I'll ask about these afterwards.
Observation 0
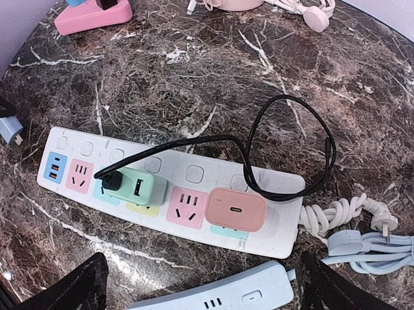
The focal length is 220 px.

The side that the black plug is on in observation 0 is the left.
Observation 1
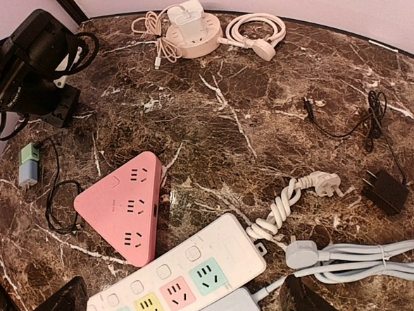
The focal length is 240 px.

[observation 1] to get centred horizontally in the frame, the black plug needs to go left.
